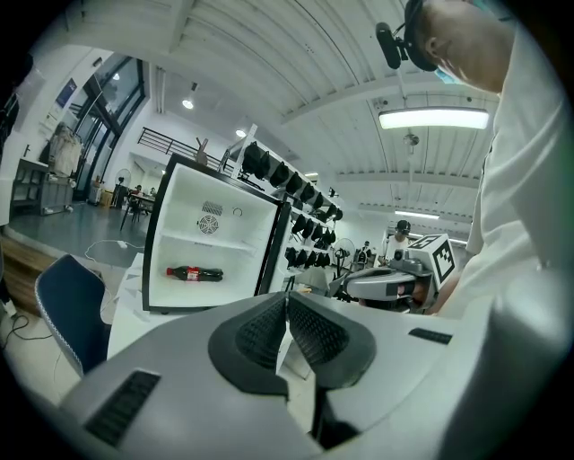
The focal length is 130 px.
Q: Depth order question: does the spot at pixel (384, 189) come after the spot at pixel (171, 175) going away from the camera?
A: yes
Q: What's the z-distance of the spot at pixel (199, 154) from the camera (m)?
A: 0.89m
Q: For the spot at pixel (256, 287) and the spot at pixel (228, 159), which is farther from the camera?
A: the spot at pixel (228, 159)
Q: Can you tell if the spot at pixel (341, 108) is closer to the camera than the spot at pixel (319, 243)?
A: yes
Q: Tell me how far it is between the spot at pixel (384, 189) and the spot at pixel (199, 154). (Unit: m)
A: 3.66m
Q: Could you work out the distance between the spot at pixel (341, 108) and the spot at pixel (256, 287) (m)?
A: 2.15m
